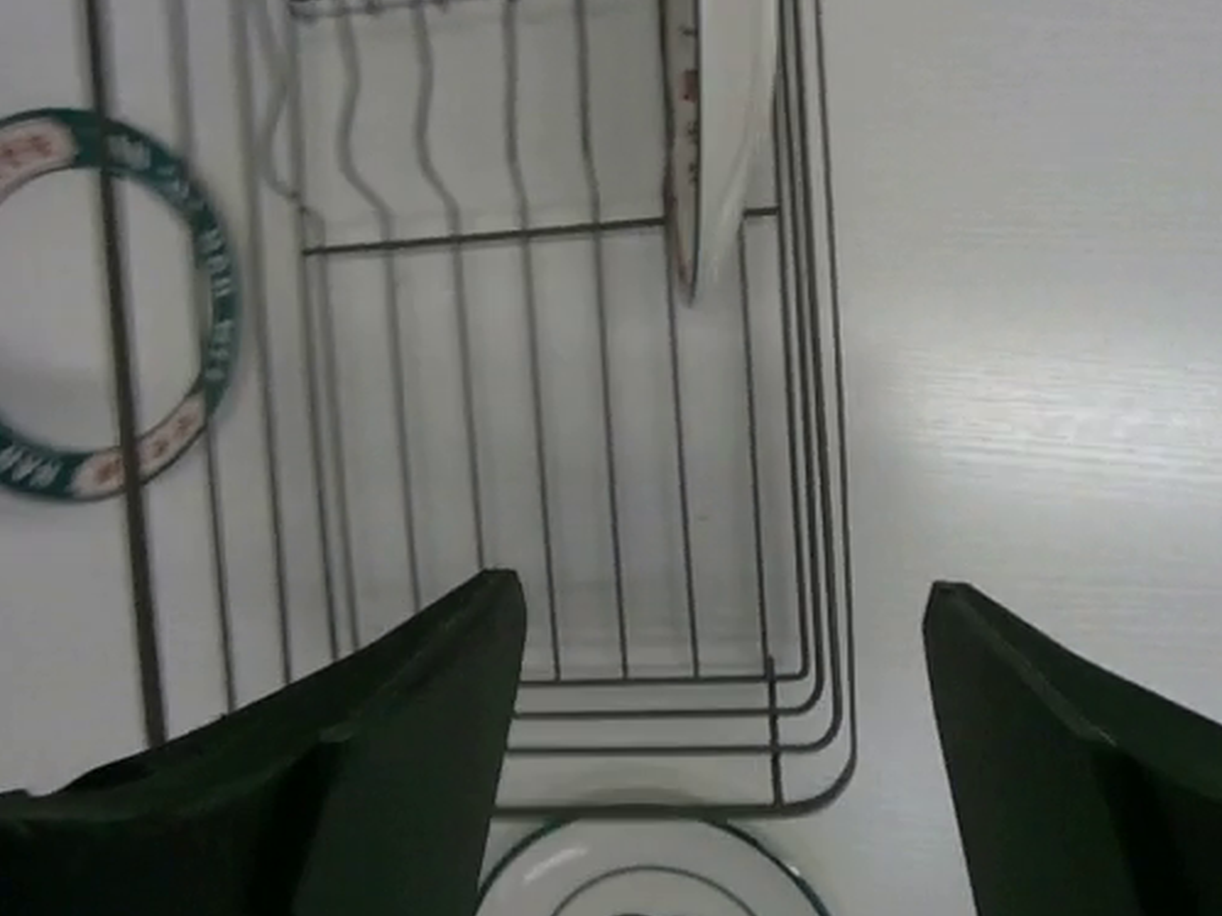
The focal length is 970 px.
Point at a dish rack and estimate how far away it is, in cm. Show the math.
Position in the image: (486, 385)
Opposite edges: (247, 347), (836, 311)
Size in the image = √((836 - 247)² + (347 - 311)²) = 590 px
True size ≈ 26.8 cm
Depth = focal length × true size / size in the image = 970 × 26.8 / 590 = 44.1 cm
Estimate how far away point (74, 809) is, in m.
0.059
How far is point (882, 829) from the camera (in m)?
0.418
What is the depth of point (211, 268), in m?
0.433
